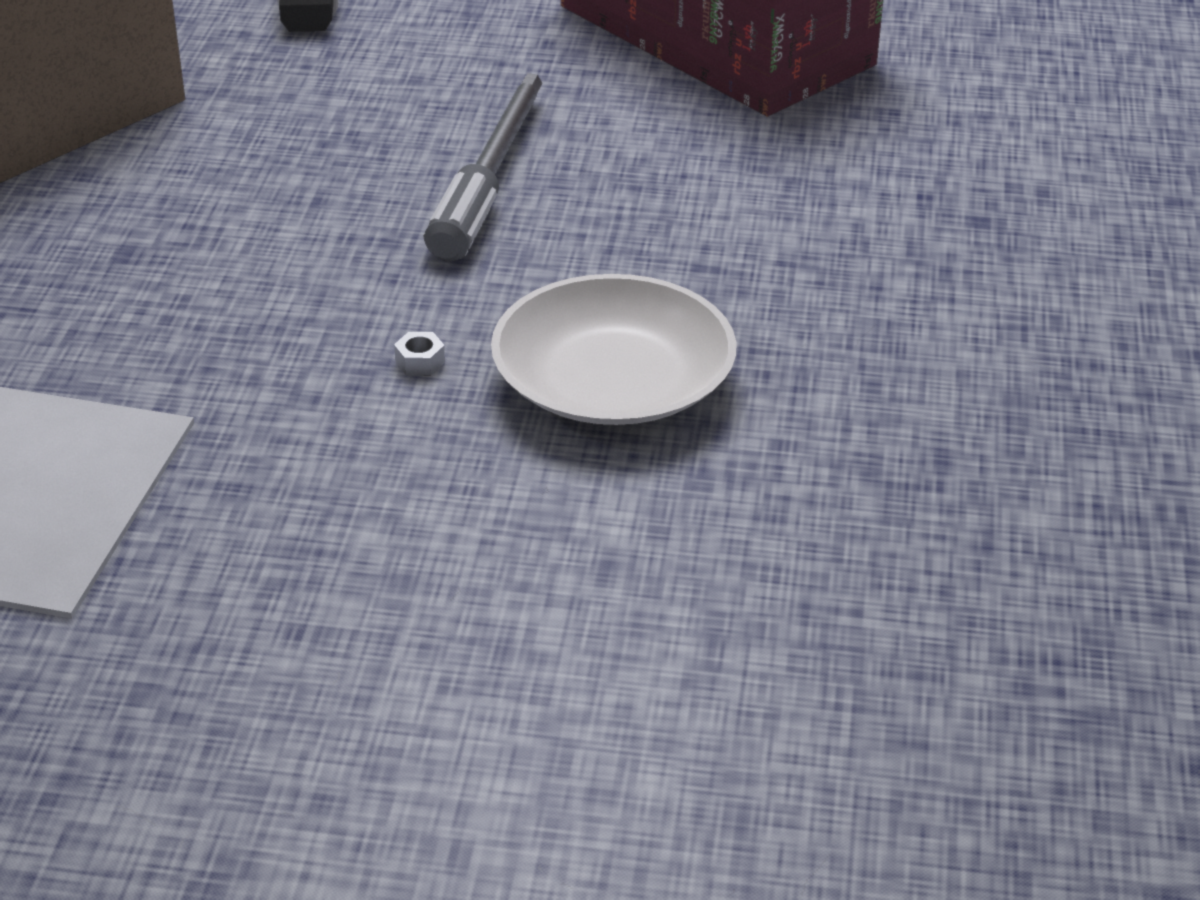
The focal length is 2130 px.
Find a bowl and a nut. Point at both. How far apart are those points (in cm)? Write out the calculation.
Bowl: at (613, 348), depth ≈ 79.5 cm
Nut: at (419, 353), depth ≈ 78.4 cm
Gap in the image plane ≈ 7.2 cm
Depth gap = 79.5 - 78.4 = 1.1 cm
Distance = √(gap in the image plane² + depth gap²) = √(7.2² + 1.1²) = 7.3 cm
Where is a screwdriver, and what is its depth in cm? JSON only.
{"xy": [477, 182], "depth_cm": 85.7}
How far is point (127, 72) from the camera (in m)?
0.912
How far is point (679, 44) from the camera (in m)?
0.959
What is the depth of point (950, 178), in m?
0.898
